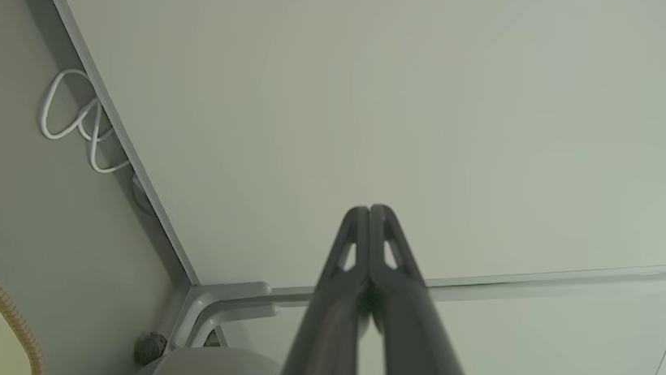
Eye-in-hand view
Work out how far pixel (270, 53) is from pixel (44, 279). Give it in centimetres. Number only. 50.1
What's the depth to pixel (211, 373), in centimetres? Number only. 69.7
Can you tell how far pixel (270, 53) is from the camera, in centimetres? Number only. 64.8
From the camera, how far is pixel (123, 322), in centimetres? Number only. 82.4
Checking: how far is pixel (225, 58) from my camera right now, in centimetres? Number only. 66.0
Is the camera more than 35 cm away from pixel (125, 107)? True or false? true
